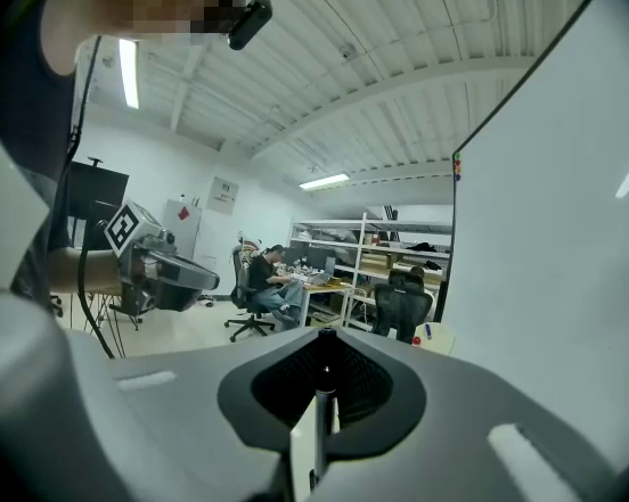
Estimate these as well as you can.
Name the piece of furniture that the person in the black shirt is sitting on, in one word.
Chair

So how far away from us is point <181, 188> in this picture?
~226 cm

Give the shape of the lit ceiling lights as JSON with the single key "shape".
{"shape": "long rectangle"}

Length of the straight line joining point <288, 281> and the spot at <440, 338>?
~188 cm

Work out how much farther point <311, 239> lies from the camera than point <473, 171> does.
~330 cm

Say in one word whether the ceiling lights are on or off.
On

